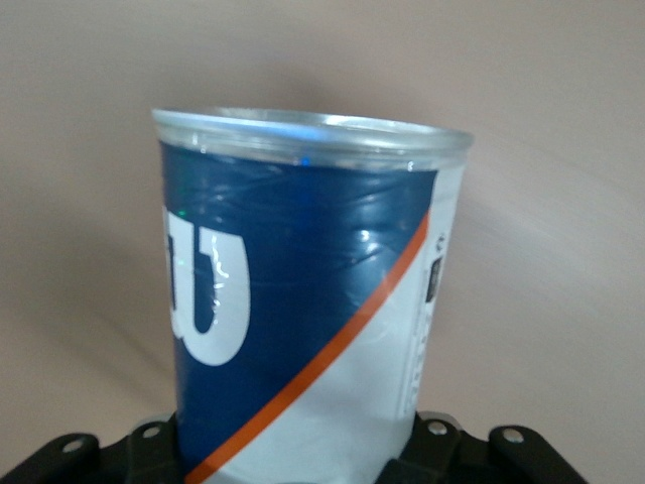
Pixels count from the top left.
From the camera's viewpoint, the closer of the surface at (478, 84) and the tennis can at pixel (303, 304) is the tennis can at pixel (303, 304).
